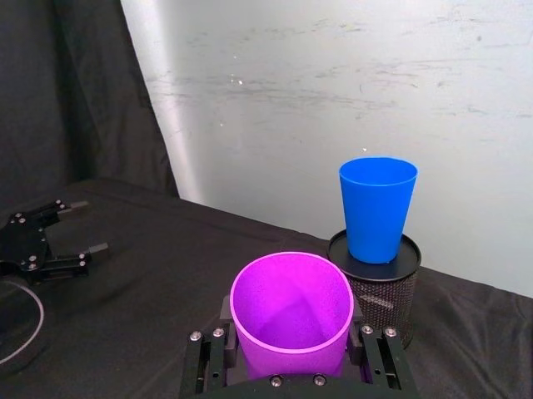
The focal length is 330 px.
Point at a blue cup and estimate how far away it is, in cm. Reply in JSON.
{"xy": [378, 194], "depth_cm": 25.2}
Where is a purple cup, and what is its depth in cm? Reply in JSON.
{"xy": [291, 298], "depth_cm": 16.8}
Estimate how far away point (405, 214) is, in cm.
27.3
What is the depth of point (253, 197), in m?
0.972
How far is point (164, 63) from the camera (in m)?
0.931
